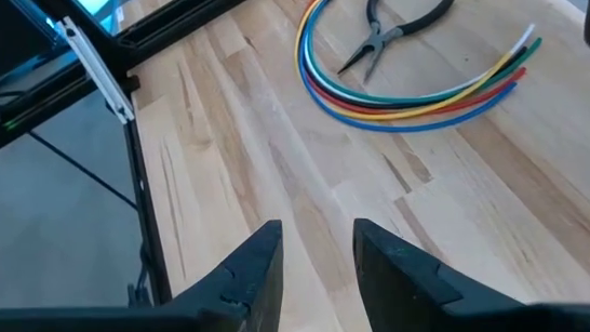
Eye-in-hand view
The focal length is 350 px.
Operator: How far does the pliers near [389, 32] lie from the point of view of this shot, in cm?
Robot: Around 40.5 cm.
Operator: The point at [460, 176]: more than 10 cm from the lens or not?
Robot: yes
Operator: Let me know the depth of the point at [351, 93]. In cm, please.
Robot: Roughly 38.1 cm.
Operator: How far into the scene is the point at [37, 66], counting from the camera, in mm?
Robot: Its depth is about 2156 mm.
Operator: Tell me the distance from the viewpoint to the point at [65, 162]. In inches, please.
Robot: It's roughly 65.4 in from the lens.
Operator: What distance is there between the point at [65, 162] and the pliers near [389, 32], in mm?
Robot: Around 1763 mm.
